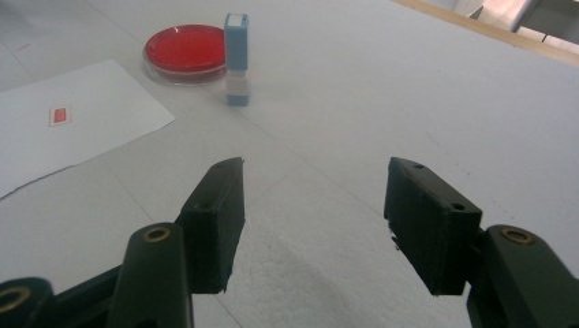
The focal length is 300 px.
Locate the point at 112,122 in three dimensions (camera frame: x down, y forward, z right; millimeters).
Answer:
(-29, 206, -123)

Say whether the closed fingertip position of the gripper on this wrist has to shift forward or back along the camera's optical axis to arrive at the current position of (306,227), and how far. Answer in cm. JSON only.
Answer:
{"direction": "forward", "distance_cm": 4.9}

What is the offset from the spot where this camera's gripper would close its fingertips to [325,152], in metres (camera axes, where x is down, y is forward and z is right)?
(-0.014, 0.087, 0.016)

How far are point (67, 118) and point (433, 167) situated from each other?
254mm

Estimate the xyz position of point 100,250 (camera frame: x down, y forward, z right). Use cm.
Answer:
(4.3, 14.6, -9.3)

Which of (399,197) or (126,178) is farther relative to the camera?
(126,178)

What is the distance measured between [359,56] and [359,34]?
0.05 metres

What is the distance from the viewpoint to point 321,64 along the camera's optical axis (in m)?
0.27

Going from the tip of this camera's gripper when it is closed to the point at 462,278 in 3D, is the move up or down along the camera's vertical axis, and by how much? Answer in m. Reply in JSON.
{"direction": "down", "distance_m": 0.022}

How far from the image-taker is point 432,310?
137 mm

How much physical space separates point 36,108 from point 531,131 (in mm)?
372

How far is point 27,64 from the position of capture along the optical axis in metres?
0.25

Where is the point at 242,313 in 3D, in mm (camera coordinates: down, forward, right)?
(67, 131, -21)

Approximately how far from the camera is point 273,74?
25.8 cm

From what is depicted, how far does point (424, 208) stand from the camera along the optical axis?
0.256 ft

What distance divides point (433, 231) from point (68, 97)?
258mm

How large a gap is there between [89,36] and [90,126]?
13.8cm

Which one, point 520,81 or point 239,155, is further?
point 520,81

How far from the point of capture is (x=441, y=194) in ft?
0.25

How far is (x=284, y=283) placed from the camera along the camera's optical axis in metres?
0.14

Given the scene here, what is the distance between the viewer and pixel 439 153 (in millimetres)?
206

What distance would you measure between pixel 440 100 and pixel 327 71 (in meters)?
0.10

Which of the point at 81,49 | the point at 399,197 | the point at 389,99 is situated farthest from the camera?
the point at 81,49

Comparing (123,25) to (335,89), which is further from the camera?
(123,25)

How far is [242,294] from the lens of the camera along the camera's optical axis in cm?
13.6

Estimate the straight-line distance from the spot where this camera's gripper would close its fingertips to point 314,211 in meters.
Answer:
0.06

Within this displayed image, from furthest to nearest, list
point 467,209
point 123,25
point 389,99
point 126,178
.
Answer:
point 123,25, point 389,99, point 126,178, point 467,209
